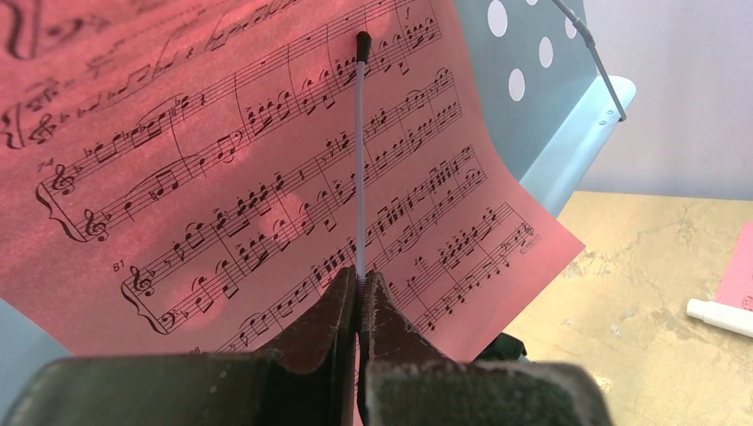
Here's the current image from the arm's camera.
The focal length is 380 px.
### Left or right: where is the light-blue music stand at pixel <542, 115> relative to the jaws?
right

### How far does the TCP still need to travel forward to reach the level of the light-blue music stand at pixel <542, 115> in cm? Just the number.
14.7

### lateral offset of the pink sheet-music page at pixel <222, 177> from the gripper fingers in cm? Just the number. Positive means right.
-4.9

### Approach-axis distance from fingertips to the pink sheet-music page at pixel <222, 177>, please. Report lengths in cm. Just the number.
2.0

